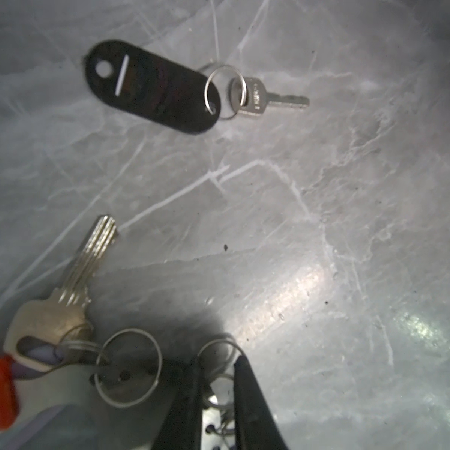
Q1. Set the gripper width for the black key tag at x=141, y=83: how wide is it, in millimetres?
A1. 22 mm

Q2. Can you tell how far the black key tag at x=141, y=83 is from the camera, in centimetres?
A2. 9.1 cm

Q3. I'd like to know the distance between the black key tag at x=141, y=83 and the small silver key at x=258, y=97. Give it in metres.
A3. 0.046 m

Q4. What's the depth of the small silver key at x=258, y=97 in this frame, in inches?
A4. 4.0 in

